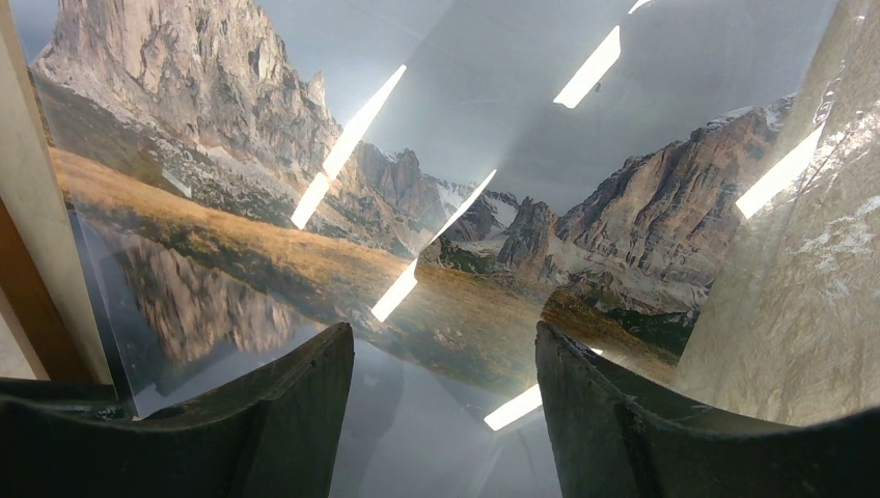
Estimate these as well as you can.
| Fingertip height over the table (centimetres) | 2 |
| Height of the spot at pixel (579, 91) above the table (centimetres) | 0 |
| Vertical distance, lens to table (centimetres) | 14 |
